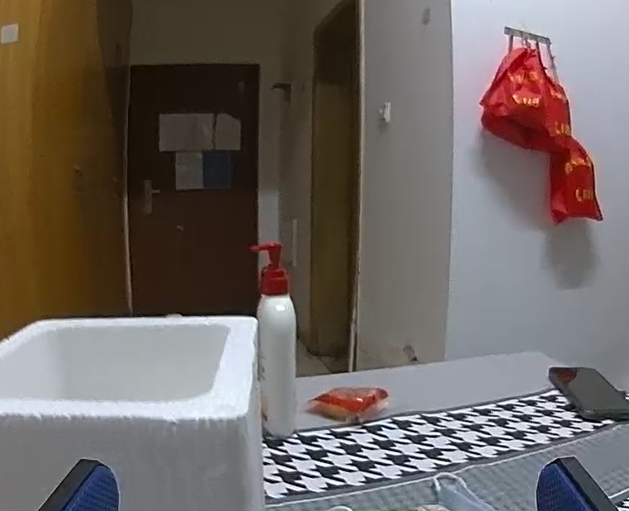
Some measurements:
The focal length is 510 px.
From the camera, how far is the point at (x=82, y=146)?
2.10 m.
I'm wondering how far the point at (x=8, y=302) is from the point at (x=588, y=405).
1.49 m.
What's the depth of the point at (x=8, y=302) in this frame?
1.33 m.
how far away is the point at (x=511, y=158) from the camera in this shot
1.58 m.
Depth to the point at (x=613, y=438), please.
0.47 m.
Estimate the distance from the camera to the point at (x=476, y=233).
1.57 m.
Which is closer to where the photo was taken from, the point at (x=588, y=405) or the point at (x=188, y=236)?
The point at (x=588, y=405).
Work out how far the point at (x=613, y=438) is from the point at (x=511, y=158).
1.27 m.
